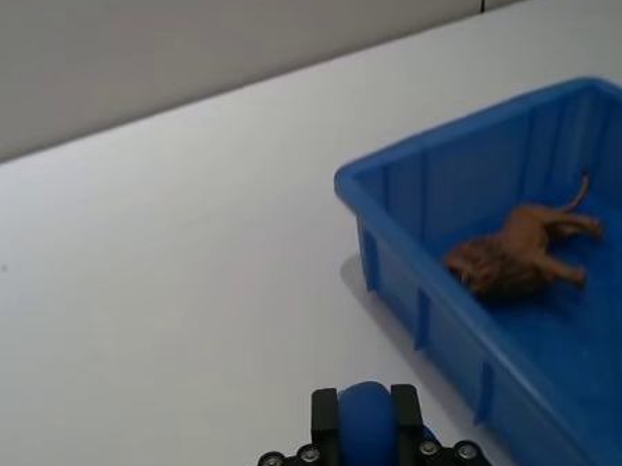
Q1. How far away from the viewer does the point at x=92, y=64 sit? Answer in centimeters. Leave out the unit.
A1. 43.4

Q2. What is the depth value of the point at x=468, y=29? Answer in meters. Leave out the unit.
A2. 0.542

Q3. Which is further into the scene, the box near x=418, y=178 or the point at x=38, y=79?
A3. point at x=38, y=79

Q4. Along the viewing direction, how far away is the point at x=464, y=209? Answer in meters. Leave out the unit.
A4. 0.306

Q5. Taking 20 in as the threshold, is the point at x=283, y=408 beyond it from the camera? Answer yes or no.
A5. no

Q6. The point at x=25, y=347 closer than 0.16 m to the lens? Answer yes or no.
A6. no

